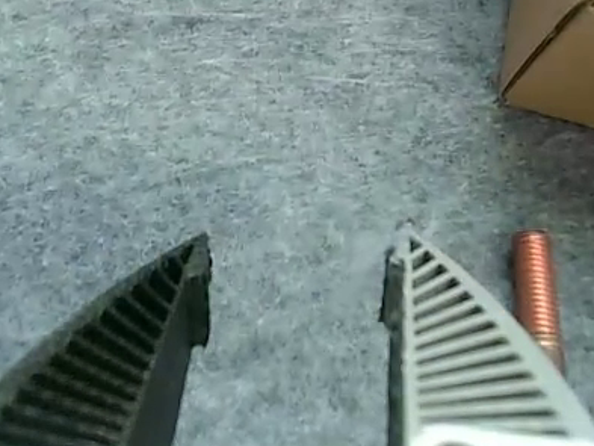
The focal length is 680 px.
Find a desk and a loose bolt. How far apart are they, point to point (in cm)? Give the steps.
Desk: pixel (71, 17), depth: about 20.3 cm
Loose bolt: pixel (537, 291), depth: about 16.8 cm
Difference in the image plane: about 14.4 cm
Depth difference = 20.3 - 16.8 = 3.5 cm
Straight-line distance = sqrt(difference in the image plane^2 + depth difference^2) = sqrt(14.4^2 + 3.5^2) = 14.8 cm
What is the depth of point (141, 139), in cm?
18.7
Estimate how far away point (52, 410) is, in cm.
8.8
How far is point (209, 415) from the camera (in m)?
0.159
